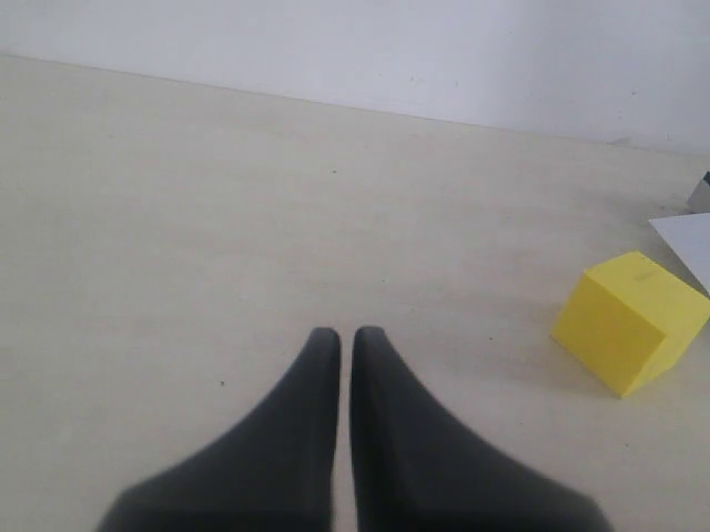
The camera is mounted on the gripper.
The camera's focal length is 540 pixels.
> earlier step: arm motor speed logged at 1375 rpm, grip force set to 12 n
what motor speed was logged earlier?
1375 rpm
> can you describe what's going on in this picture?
a dark gripper points out over a mostly empty, pale tabletop with a light wall behind it. off to the right there's a yellow block, with a flat whitish sheet-like thing and a bit of a grey object partly cut off by the edge of the view.
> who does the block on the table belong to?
can't tell from a photo
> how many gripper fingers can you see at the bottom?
there are two gripper fingers.
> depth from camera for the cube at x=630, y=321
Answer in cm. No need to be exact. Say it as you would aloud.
Thirty-three centimetres.
